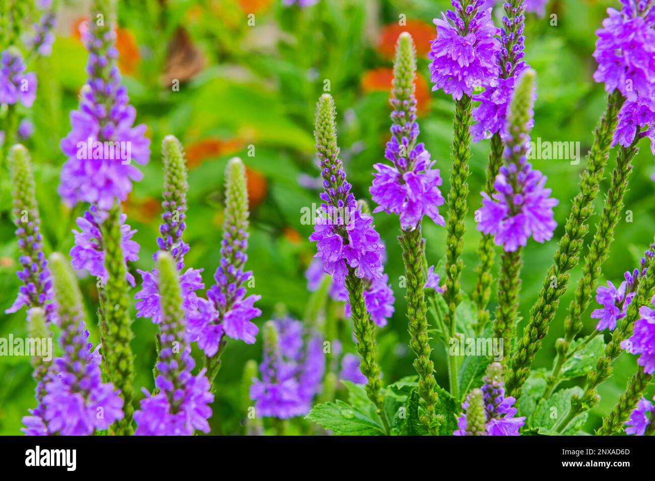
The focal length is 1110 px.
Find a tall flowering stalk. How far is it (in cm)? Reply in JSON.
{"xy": [409, 205], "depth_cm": 55.4}
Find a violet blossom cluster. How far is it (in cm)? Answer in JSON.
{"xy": [228, 277], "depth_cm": 56.6}
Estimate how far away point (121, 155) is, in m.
0.492
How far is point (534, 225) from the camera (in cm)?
51.7
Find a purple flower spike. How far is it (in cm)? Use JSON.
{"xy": [103, 130], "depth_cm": 49.0}
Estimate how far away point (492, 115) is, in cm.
58.7
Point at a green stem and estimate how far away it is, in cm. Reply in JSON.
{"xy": [565, 251], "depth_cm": 57.6}
